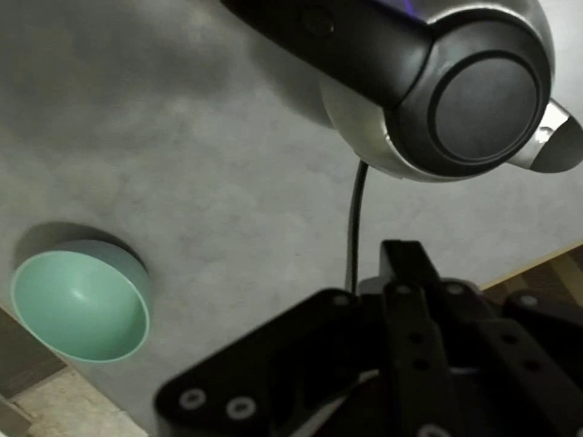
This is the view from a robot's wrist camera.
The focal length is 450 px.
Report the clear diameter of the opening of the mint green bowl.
about 14 centimeters
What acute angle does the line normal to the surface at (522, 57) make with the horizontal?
about 74°
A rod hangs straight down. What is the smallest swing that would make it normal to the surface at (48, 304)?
about 61°
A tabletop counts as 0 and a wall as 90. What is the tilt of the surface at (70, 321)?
about 58°
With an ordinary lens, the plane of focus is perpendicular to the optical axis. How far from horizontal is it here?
about 27°
